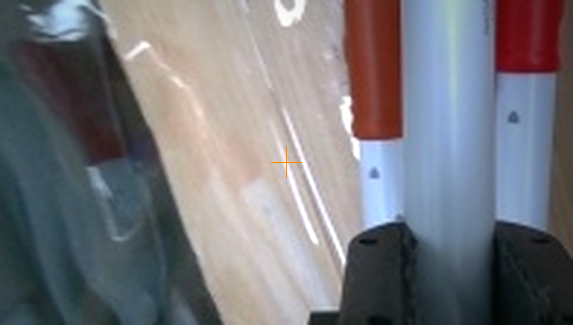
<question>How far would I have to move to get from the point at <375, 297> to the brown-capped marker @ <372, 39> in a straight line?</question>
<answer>Roughly 3.6 inches</answer>
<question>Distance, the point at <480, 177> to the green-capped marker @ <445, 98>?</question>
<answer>Roughly 0.5 inches</answer>
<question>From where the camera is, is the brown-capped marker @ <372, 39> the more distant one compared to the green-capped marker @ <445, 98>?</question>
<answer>Yep</answer>
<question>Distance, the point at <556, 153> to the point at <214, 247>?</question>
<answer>Roughly 4.2 inches</answer>
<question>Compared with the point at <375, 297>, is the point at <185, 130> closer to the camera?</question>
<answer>Nope</answer>
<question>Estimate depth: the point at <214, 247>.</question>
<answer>Roughly 8.0 inches</answer>
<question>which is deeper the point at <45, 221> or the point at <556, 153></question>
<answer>The point at <45, 221></answer>
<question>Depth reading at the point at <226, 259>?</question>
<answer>Roughly 7.9 inches</answer>
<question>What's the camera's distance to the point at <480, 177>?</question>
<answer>Roughly 3.8 inches</answer>
